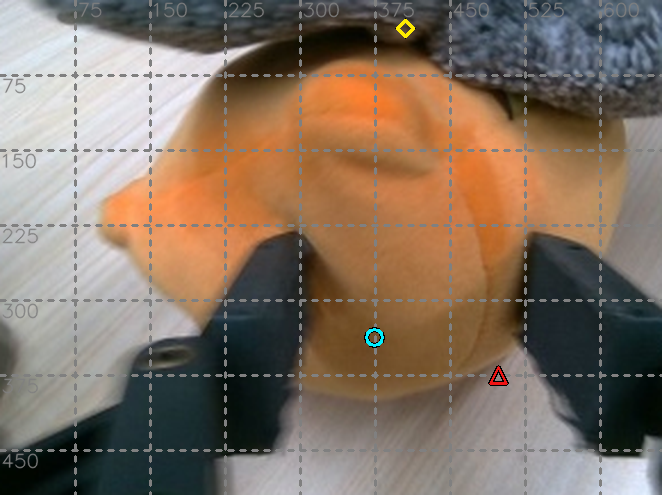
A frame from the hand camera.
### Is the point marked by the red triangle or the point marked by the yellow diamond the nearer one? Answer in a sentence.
The point marked by the yellow diamond is nearer.

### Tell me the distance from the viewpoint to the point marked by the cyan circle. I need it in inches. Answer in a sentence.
I'd say 3.8 inches.

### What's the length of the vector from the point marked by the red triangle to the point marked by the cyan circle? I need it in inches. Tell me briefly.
Estimated: 3.4 inches.

